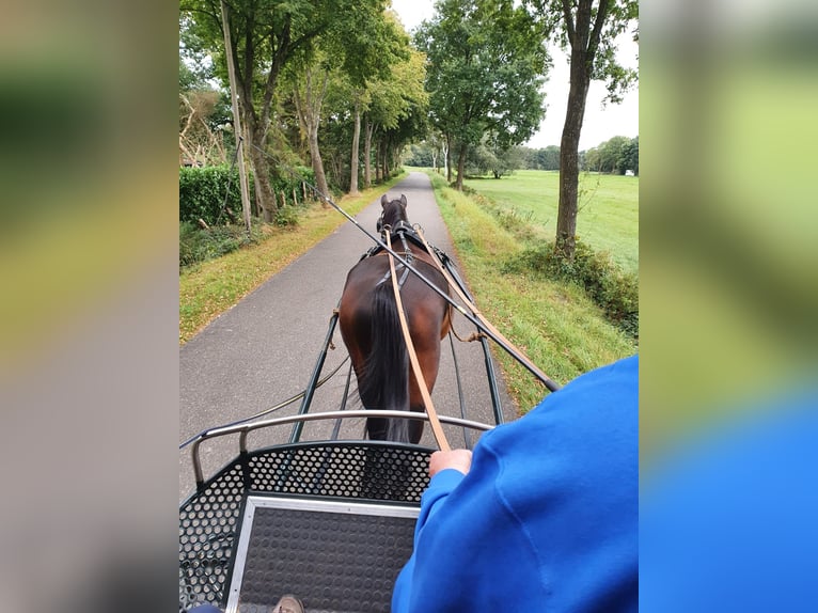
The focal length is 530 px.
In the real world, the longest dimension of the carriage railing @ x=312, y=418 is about 3.5ft.
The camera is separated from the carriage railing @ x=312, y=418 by 6.4ft.
